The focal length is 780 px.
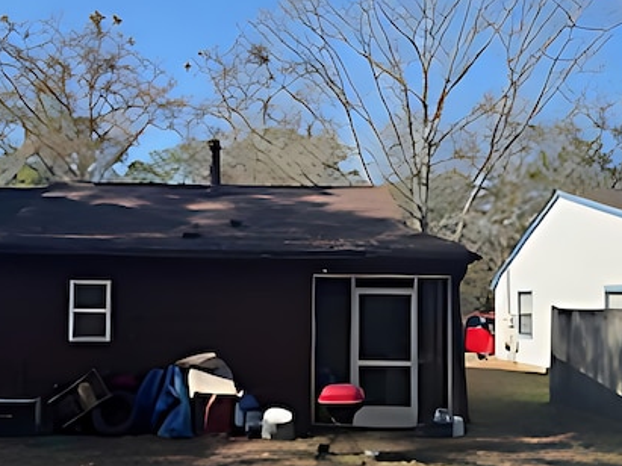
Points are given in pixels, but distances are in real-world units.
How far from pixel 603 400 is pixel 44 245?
27.8 ft

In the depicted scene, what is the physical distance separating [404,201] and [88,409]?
19.9m

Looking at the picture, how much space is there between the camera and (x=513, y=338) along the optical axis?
22.9 metres

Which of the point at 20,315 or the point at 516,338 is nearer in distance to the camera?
the point at 20,315

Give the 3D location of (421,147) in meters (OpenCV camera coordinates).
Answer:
(3.66, -2.83, 26.28)

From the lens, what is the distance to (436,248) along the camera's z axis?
36.5 ft

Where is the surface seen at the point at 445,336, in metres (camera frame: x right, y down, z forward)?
(1.91, 1.47, 11.10)

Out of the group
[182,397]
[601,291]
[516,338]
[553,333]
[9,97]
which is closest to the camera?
[182,397]

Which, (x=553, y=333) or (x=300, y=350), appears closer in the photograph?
(x=300, y=350)

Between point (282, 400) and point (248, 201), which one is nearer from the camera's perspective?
point (282, 400)

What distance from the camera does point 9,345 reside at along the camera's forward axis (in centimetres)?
1035

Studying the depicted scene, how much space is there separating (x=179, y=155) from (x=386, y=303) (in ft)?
91.7

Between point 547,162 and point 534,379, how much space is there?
18.4 metres

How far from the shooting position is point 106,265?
35.3 ft

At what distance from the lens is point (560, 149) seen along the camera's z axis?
35.2 metres

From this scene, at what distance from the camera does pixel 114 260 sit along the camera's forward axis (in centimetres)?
1079

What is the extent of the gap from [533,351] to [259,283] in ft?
42.0

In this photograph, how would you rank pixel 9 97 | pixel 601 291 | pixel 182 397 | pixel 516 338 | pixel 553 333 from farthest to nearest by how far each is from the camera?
pixel 9 97, pixel 516 338, pixel 601 291, pixel 553 333, pixel 182 397

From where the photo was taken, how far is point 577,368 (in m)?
12.8

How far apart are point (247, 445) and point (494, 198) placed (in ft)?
84.2

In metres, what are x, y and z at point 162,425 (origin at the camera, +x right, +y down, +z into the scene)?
(-1.91, 2.48, 9.95)

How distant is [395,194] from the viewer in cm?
2873

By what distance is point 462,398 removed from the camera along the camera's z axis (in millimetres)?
10978
